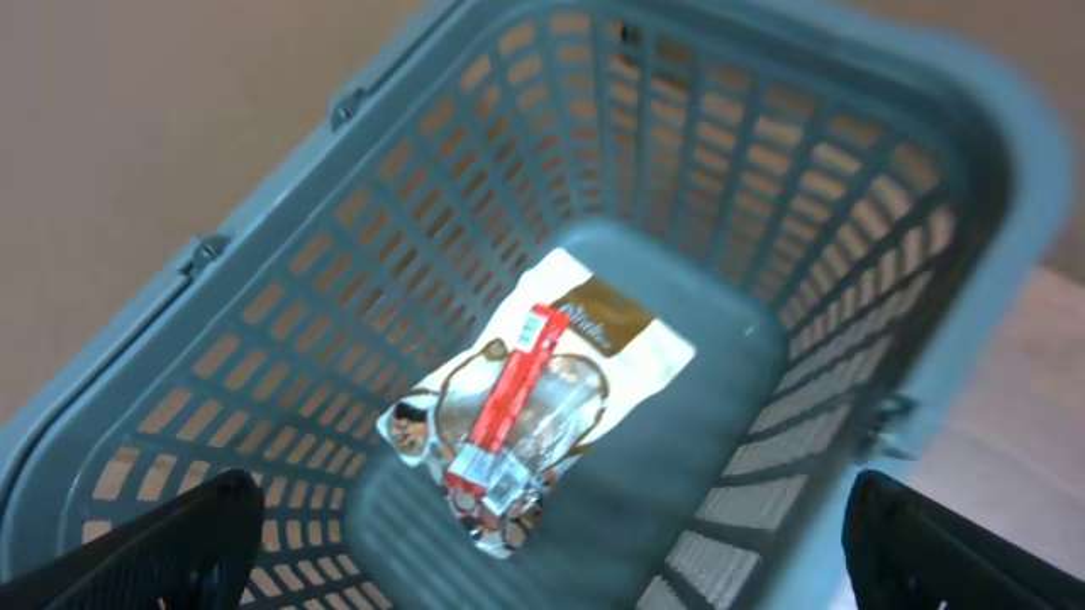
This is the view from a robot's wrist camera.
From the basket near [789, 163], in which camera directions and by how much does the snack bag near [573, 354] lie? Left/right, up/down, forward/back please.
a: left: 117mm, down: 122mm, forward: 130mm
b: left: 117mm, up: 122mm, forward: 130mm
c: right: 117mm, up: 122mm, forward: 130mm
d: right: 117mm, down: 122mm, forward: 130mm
a
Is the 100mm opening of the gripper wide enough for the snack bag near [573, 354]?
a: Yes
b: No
b
